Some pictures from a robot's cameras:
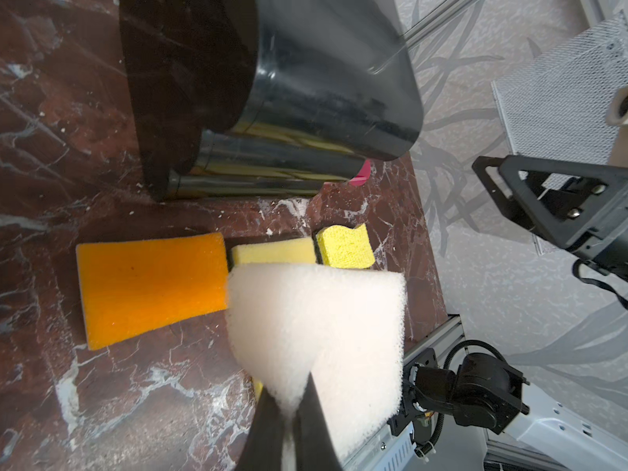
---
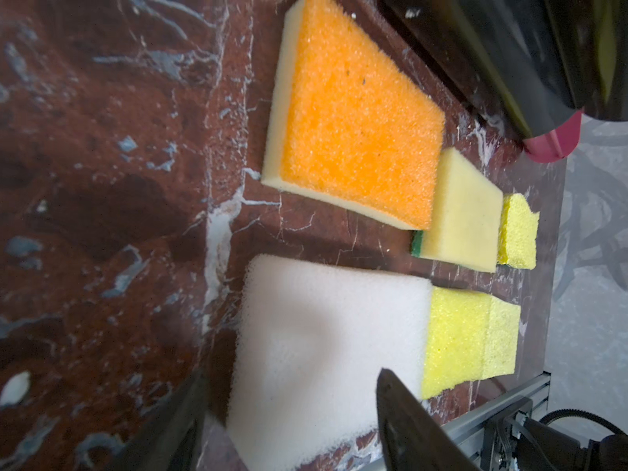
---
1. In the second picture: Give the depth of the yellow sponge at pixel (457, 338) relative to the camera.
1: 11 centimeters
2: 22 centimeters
2
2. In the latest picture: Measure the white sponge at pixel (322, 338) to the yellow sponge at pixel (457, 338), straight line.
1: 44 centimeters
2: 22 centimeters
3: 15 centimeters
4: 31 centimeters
3
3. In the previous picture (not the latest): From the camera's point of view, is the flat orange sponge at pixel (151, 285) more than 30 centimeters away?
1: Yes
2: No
2
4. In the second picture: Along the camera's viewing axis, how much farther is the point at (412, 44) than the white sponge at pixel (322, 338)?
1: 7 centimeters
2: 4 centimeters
1
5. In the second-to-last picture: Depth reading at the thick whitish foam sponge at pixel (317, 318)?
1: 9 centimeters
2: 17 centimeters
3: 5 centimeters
1
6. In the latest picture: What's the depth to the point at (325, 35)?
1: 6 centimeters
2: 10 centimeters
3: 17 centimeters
2
